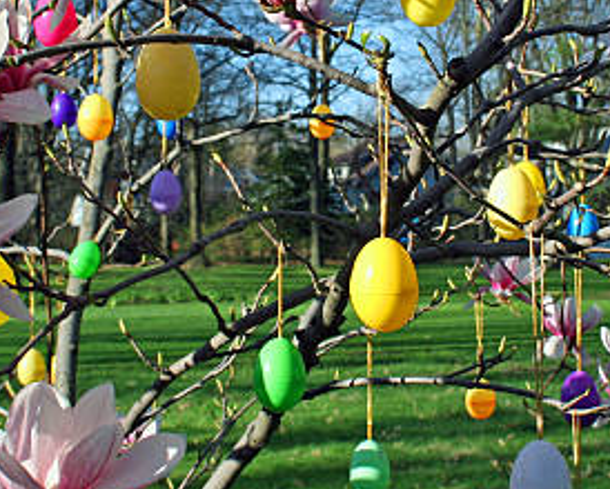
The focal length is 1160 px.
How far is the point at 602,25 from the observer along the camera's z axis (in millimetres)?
1356

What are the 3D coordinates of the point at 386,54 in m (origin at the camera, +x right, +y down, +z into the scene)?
(0.08, -0.18, 1.07)

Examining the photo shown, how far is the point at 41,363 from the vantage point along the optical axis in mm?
1912

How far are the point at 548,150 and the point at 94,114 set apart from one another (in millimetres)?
731

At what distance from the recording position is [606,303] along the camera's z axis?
1359cm

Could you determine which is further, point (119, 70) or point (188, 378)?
point (188, 378)

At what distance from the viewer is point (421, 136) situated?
3.83 ft

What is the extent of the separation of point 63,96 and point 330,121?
5.53 ft

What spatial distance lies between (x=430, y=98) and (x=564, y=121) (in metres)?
13.7

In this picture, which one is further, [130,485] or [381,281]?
[381,281]

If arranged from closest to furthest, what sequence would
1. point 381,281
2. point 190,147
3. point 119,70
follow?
point 381,281, point 190,147, point 119,70

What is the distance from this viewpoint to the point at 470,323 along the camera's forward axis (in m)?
12.7

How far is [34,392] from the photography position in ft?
3.04

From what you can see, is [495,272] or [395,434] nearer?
[495,272]

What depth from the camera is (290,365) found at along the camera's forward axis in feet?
4.08

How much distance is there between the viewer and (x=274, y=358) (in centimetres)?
125

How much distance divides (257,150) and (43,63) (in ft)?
80.2

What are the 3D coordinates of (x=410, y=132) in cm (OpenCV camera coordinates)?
(11, -12, 122)

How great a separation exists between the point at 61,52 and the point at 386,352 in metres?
9.20

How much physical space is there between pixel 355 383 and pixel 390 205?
32cm

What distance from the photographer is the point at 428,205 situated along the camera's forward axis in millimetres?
1400

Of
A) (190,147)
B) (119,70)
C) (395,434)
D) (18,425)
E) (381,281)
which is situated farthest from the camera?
(395,434)

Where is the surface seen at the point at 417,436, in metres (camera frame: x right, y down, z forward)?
(0.68, 1.16, 7.01)
